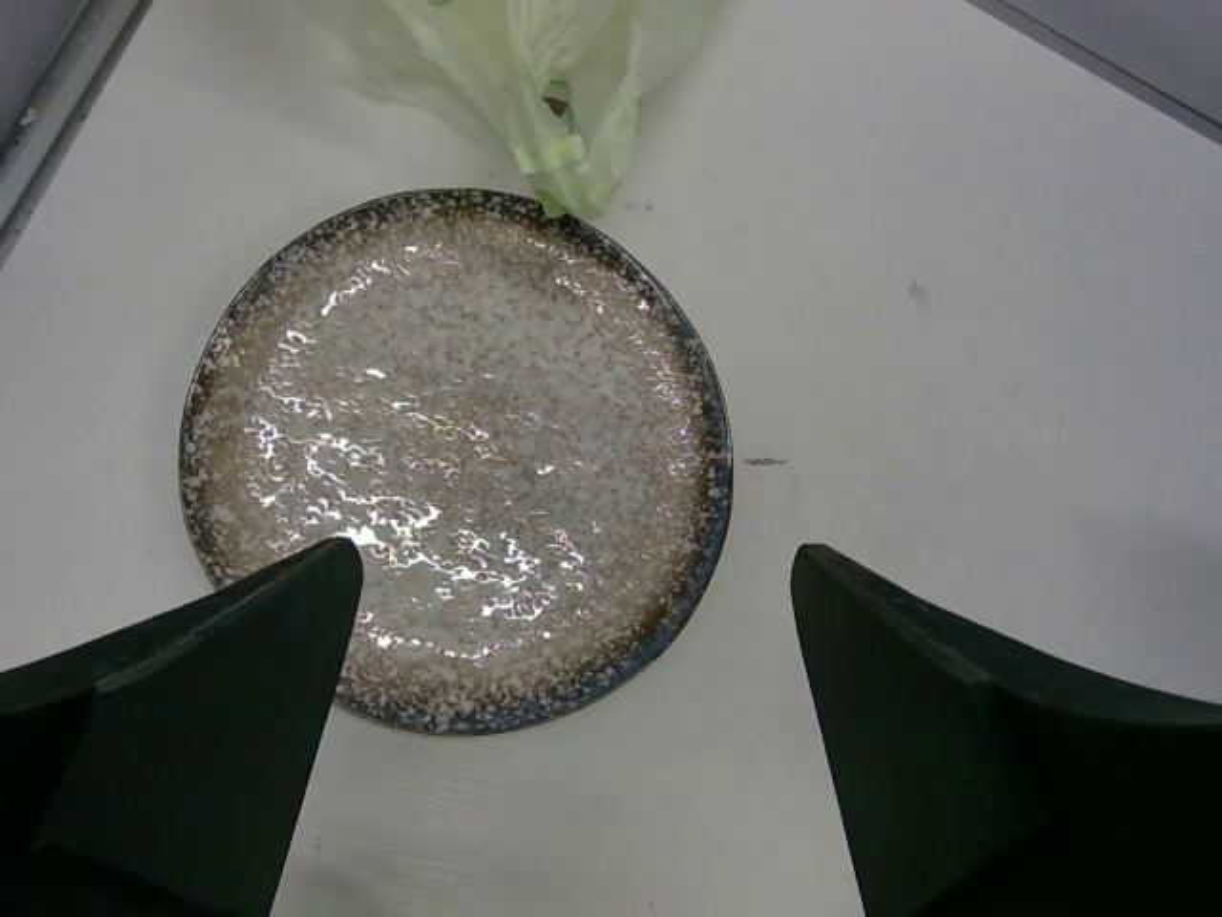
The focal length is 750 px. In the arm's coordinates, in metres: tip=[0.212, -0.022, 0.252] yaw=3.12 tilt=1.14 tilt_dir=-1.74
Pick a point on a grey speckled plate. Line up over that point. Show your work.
Grey speckled plate: at (461, 440)
Going straight down, the gripper lands at: (452, 610)
Gap right in the image ≈ 0.000 m
Gap up in the image ≈ 0.086 m
Image right, in the arm's axes = (cos(yaw), sin(yaw)) = (cos(3.12), sin(3.12)) = (-1.000, 0.022)
Image up, in the arm's axes = (-sin(yaw), cos(yaw)) = (-0.022, -1.000)
Move = gap right × image right + gap up × image up = 0.000 × (-1.000, 0.022) + 0.086 × (-0.022, -1.000) = (-0.002, -0.086) m
Target = tip + move = (0.212, -0.022) + (-0.002, -0.086) = (0.210, -0.108) m
Distance to move = √((-0.002)² + (-0.086)²) = 0.086 m
Lined up before the move (within 0.02 m)? 0.086 ≥ 0.02, so no
